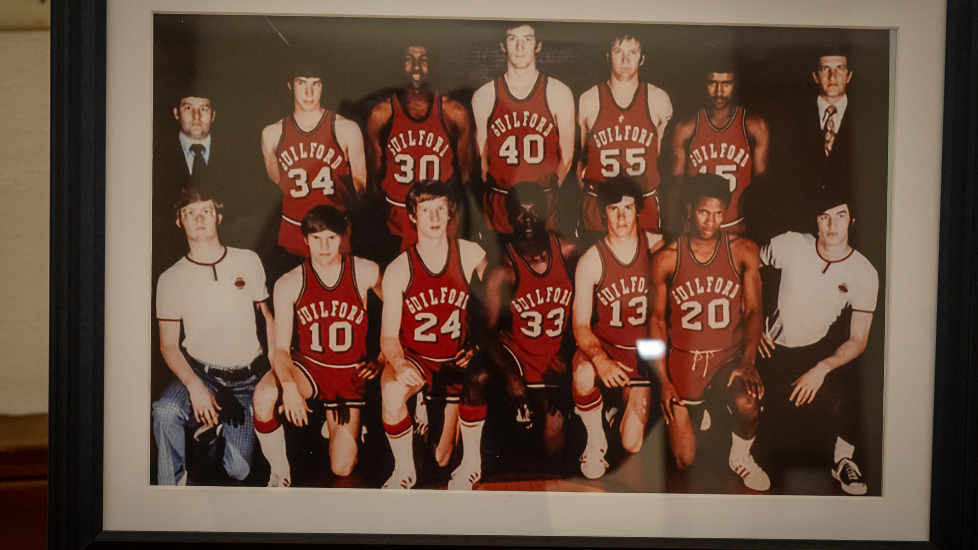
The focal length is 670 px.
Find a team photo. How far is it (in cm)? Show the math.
Position in the image: (518, 254)
Edge pixels: (155, 249), (882, 260)
Size in pixels = √((882 - 155)² + (260 - 249)²) = 727 px
Actual size ≈ 31.0 cm
Distance = focal length × actual size / size in pixels = 670 × 31.0 / 727 = 28.6 cm
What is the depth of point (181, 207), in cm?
28.5
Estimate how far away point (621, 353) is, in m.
0.289
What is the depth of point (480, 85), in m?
0.285
